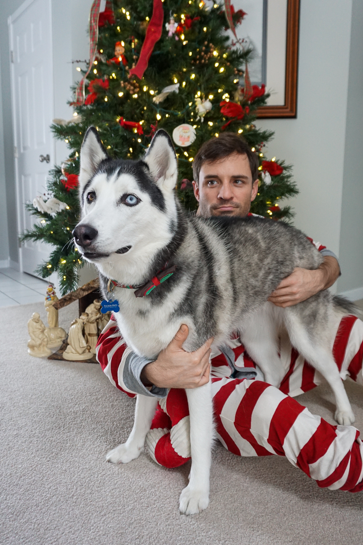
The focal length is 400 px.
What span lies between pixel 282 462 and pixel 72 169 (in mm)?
1901

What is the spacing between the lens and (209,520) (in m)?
1.11

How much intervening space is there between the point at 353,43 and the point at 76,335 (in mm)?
2910

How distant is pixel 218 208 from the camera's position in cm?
171

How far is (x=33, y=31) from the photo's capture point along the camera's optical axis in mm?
4040

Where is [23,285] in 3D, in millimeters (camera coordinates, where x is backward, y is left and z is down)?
(-4272, 1681, 137)

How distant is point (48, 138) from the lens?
13.0 feet

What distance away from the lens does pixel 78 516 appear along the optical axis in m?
1.12

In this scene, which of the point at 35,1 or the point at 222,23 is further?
the point at 35,1

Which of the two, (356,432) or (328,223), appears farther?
(328,223)

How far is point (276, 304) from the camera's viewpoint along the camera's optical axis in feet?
4.74

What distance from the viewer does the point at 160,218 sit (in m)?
1.05

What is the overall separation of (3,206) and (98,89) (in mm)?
3510

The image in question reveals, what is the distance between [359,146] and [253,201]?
4.98 feet

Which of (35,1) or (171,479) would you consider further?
(35,1)

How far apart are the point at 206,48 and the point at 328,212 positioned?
1571 mm

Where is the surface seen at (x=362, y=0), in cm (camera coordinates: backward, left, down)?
(-299, -138, -207)

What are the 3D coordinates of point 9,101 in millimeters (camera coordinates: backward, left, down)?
(-4851, 2093, -2090)

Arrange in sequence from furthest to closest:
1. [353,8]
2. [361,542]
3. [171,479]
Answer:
[353,8]
[171,479]
[361,542]

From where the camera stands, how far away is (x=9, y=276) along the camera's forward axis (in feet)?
15.6

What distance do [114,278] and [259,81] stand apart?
2.65 metres

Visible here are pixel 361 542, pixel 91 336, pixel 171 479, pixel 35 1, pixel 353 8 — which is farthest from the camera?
pixel 35 1

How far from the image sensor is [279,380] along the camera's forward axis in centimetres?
166
